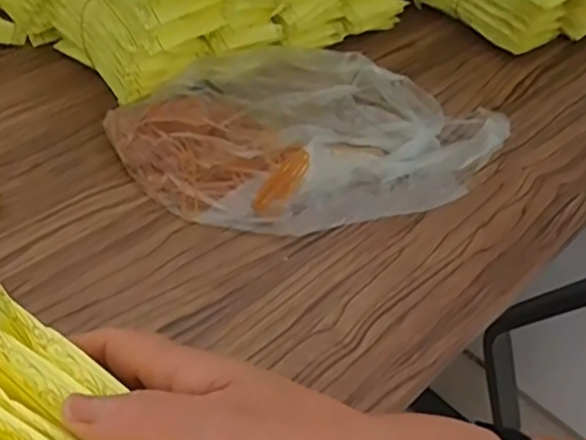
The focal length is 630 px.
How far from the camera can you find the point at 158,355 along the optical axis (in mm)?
269

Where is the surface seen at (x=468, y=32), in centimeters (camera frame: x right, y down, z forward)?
(20.5, -22.0, 73.5)

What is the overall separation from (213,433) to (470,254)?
1.049 ft

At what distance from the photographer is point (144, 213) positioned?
1.670 ft

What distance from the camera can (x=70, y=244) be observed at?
1.578 ft

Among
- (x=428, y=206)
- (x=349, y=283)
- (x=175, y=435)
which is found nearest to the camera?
(x=175, y=435)

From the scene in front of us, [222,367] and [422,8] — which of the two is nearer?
[222,367]

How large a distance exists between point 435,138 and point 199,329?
279 mm

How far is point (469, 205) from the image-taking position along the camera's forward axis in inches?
20.86

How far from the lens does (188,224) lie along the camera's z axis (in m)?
0.503

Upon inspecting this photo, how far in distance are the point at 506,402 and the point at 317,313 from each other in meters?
0.664

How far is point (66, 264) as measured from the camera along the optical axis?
0.468 metres

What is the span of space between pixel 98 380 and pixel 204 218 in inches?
10.19

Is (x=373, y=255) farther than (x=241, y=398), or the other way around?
(x=373, y=255)

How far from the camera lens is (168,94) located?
548mm

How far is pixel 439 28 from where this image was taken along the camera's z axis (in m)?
0.749

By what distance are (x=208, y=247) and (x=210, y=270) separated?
0.022 m

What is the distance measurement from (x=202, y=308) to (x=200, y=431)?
0.727ft

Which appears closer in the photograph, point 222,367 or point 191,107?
point 222,367

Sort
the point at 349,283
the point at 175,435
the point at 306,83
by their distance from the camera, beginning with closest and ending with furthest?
the point at 175,435 → the point at 349,283 → the point at 306,83

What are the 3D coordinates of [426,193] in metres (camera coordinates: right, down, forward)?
(0.113, -0.022, 0.530)

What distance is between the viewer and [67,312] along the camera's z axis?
1.436ft

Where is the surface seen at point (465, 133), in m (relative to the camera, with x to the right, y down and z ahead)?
(0.164, -0.082, 0.595)
